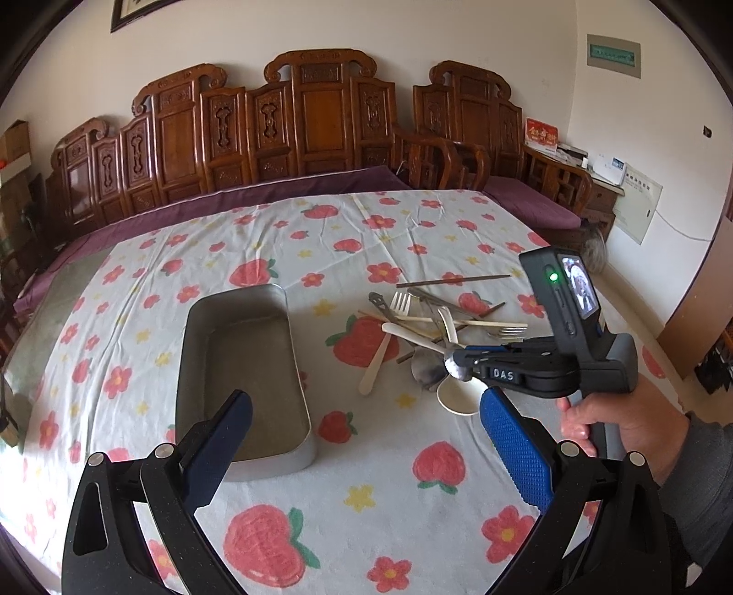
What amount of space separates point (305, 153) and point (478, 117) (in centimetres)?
94.7

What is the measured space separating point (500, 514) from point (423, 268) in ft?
1.205

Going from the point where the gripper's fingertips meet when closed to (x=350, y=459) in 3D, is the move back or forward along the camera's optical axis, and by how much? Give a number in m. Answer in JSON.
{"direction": "forward", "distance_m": 0.101}

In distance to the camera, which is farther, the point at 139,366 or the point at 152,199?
the point at 152,199

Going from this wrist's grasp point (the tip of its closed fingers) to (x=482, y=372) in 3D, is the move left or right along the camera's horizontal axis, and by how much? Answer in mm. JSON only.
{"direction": "right", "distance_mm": 90}

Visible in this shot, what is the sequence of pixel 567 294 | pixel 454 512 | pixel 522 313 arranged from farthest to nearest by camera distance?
pixel 522 313
pixel 454 512
pixel 567 294

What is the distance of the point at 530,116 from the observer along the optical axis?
48.12 inches

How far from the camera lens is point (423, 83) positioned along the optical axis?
3.540 ft

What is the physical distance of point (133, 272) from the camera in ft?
1.451

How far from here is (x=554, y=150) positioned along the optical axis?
129.1cm

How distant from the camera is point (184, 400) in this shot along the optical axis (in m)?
0.217

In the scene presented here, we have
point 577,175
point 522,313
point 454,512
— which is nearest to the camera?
point 454,512

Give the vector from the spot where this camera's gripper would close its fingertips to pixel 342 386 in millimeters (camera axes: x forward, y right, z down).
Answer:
(159, -25, 44)

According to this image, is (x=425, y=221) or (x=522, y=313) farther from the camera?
(x=425, y=221)

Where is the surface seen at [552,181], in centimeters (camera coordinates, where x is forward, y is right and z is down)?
(112.9, 98.5, -68.9)

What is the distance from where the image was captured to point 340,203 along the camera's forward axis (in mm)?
636

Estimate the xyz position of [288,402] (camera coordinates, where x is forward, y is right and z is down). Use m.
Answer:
(0.273, -0.080, 0.095)

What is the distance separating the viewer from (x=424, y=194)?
0.707 m

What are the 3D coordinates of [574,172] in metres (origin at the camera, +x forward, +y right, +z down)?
(0.976, 1.027, -0.686)

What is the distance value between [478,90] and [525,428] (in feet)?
5.555

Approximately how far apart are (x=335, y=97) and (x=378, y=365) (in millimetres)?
1276

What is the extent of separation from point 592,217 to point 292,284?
1.669 meters

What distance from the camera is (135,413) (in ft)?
0.779

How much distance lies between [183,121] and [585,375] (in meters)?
1.553

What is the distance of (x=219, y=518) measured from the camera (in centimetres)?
17.6

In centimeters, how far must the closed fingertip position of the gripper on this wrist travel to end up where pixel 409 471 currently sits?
15.0
